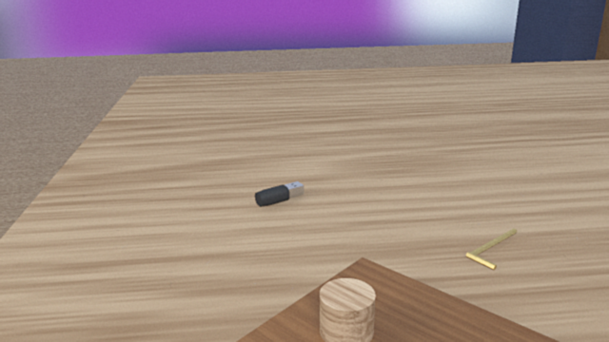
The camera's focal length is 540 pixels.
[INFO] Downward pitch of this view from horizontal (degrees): 22
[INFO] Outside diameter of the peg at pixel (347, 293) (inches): 0.8
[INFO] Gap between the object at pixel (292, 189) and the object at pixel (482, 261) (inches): 4.6
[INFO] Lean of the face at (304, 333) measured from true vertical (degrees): 90
